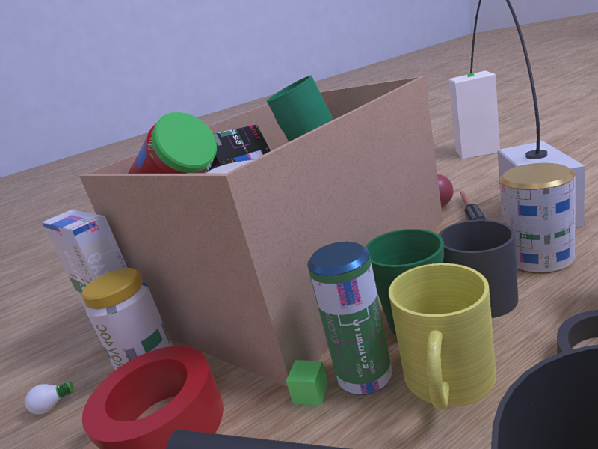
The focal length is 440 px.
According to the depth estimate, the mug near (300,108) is 576 millimetres from the camera.
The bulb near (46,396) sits 472 millimetres from the camera.
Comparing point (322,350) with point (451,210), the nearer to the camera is point (322,350).
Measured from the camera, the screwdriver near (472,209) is 647 millimetres away.
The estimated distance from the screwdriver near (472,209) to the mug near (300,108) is 293 millimetres.
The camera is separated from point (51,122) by 2530 millimetres.
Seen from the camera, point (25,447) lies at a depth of 440 millimetres.
